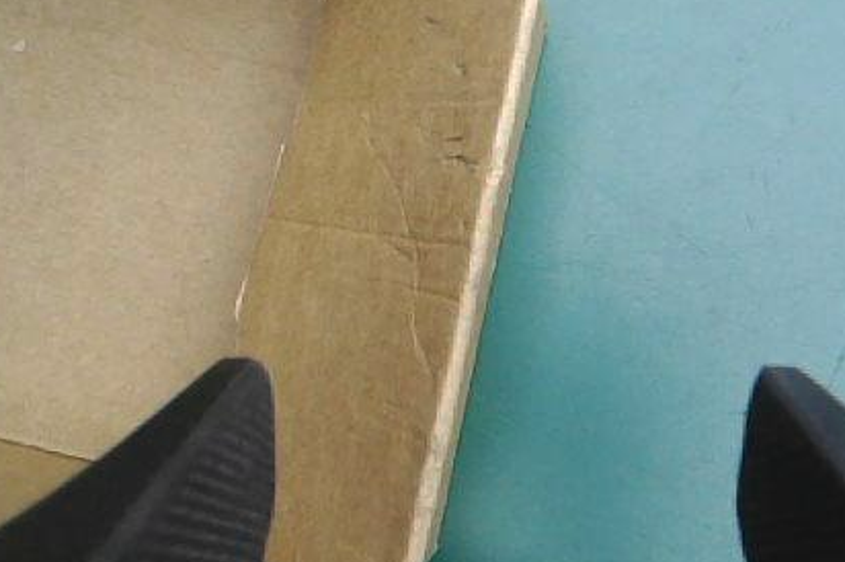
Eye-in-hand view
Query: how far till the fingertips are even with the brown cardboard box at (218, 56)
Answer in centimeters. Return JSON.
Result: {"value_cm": 25}
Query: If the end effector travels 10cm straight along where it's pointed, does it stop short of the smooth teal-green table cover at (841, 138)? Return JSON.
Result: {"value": true}
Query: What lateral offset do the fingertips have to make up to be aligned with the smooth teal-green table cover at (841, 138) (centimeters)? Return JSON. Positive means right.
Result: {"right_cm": 11}
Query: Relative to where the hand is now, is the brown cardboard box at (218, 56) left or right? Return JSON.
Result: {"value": "left"}
